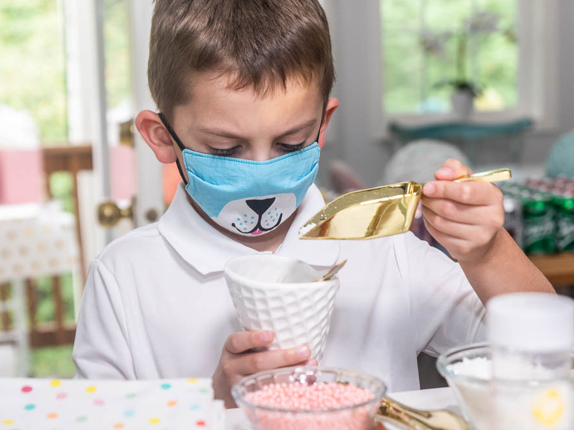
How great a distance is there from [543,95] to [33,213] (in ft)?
9.91

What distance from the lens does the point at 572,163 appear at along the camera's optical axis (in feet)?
7.41

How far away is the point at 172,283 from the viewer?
0.86 meters

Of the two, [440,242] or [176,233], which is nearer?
[440,242]

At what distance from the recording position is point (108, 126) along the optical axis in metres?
1.53

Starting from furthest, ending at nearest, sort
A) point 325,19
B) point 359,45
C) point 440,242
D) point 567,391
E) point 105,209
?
point 359,45
point 105,209
point 325,19
point 440,242
point 567,391

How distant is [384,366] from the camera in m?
0.89

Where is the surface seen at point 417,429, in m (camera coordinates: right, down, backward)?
(0.10, 0.16, -0.55)

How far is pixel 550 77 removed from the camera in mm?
4391

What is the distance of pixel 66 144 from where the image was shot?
367cm

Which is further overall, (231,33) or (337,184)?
(337,184)

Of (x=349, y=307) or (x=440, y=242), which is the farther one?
(x=349, y=307)

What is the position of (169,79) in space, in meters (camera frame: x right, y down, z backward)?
(-0.13, -0.15, -0.80)

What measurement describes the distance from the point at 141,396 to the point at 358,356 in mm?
384

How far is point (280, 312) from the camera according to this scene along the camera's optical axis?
22.7 inches

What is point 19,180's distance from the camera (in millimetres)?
3152

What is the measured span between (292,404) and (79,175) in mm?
3572

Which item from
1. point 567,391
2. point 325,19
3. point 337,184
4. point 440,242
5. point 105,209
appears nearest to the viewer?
point 567,391

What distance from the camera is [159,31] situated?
33.3 inches

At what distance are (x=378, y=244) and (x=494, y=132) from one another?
3.39 meters

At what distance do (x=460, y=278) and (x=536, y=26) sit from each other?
3.94 meters

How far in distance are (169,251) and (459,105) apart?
3.56m

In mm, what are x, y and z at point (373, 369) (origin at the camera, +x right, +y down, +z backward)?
(103, 184, -880)
